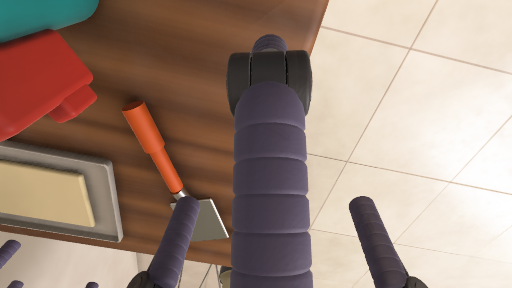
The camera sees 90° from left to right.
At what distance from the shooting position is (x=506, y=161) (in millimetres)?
1272

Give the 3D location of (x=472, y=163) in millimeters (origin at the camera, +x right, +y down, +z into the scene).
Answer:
(1091, 98, 1288)

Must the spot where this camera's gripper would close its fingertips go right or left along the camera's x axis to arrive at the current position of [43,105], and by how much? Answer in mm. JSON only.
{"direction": "left", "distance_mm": 128}

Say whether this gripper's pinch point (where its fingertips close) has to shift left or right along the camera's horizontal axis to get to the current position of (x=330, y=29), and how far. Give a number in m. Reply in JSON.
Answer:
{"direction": "right", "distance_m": 0.269}

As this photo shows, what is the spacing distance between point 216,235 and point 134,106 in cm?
21.8

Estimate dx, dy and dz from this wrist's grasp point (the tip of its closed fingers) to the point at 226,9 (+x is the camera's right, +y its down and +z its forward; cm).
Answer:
(-3.2, -11.9, 7.3)

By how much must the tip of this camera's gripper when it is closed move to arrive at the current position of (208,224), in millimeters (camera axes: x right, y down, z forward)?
(-75, 102, 225)

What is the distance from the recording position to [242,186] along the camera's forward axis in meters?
0.04

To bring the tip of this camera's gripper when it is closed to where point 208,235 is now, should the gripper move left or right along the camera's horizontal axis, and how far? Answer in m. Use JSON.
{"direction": "left", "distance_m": 0.077}

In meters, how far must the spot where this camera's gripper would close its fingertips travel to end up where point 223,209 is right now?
0.24

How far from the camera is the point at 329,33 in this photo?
0.96 meters

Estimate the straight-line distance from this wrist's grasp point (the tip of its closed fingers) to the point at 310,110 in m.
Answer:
1.06

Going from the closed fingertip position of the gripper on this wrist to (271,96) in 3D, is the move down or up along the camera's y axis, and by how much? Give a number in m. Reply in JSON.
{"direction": "up", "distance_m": 0.019}

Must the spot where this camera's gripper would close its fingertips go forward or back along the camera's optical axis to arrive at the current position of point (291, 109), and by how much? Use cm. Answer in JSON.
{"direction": "back", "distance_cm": 8.7}

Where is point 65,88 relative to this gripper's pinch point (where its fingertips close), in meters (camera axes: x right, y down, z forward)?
(-0.127, -0.046, 0.027)

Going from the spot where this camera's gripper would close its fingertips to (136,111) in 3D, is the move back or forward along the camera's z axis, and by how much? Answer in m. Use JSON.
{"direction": "forward", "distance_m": 0.110}

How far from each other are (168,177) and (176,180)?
0.01m

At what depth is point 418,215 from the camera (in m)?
1.53

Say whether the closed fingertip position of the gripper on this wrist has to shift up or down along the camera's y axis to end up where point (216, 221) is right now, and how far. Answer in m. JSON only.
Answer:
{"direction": "down", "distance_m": 0.096}
